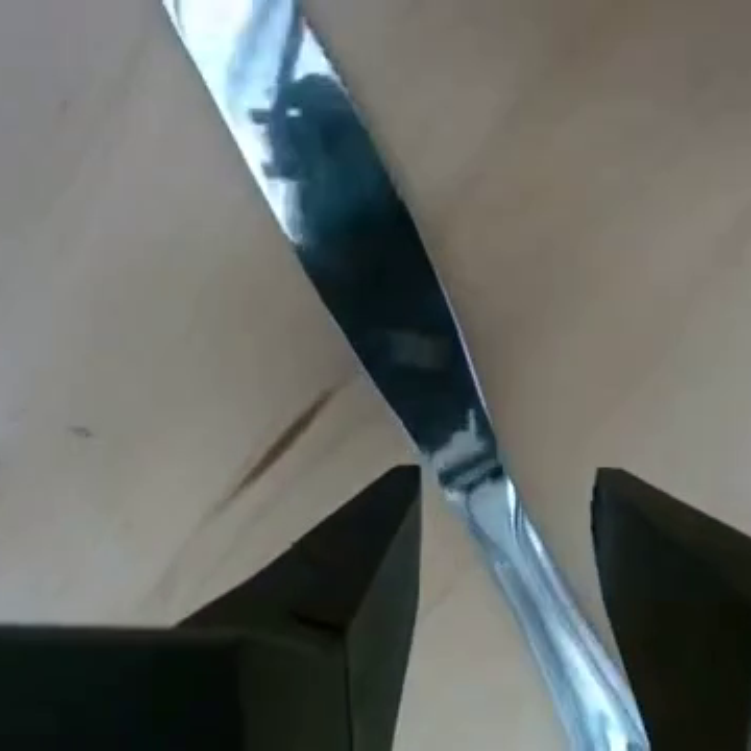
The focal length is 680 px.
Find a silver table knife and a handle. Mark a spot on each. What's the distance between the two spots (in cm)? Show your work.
Silver table knife: at (249, 40), depth ~ 9.8 cm
Handle: at (589, 687), depth ~ 14.1 cm
Difference in the image plane ~ 12.9 cm
Depth difference = 14.1 - 9.8 = 4.3 cm
Straight-line distance = sqrt(difference in the image plane**2 + depth difference**2) = sqrt(12.9**2 + 4.3**2) = 13.6 cm
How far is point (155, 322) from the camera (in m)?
0.11
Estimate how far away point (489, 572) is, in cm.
13.1
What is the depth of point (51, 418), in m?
0.11
